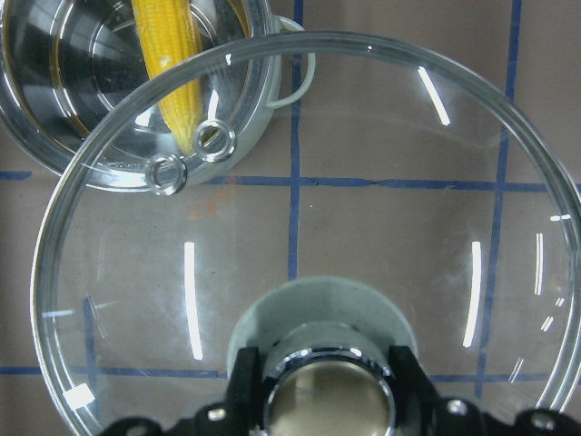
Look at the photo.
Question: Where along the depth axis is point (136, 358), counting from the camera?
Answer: 46.3 cm

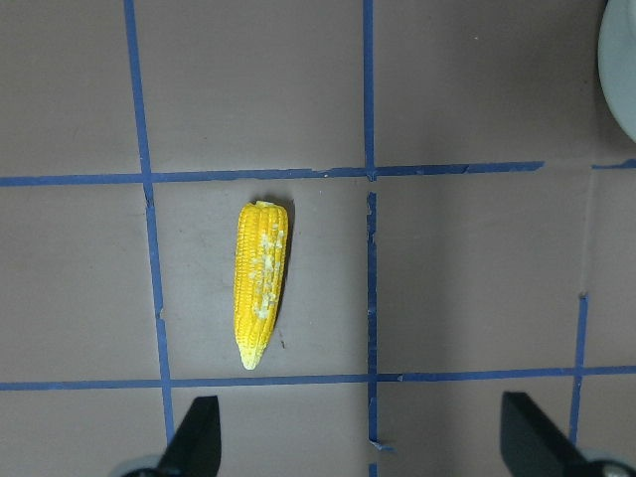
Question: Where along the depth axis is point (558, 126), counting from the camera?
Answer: 48.5 cm

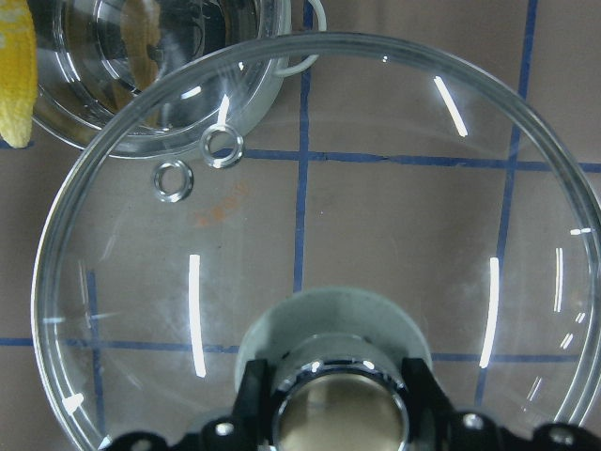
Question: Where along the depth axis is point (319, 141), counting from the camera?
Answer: 48.9 cm

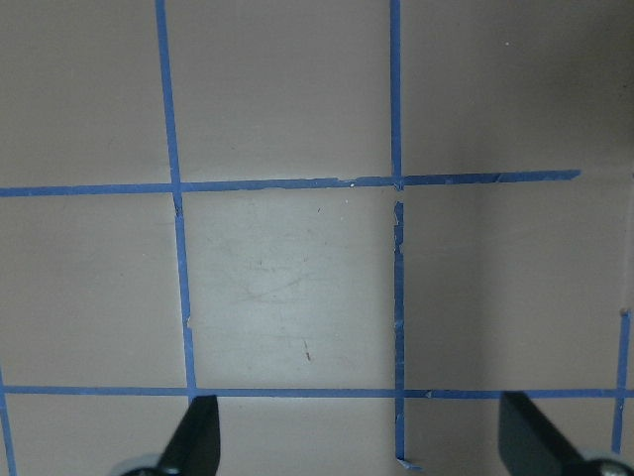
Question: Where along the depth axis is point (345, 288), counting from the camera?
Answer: 50.7 cm

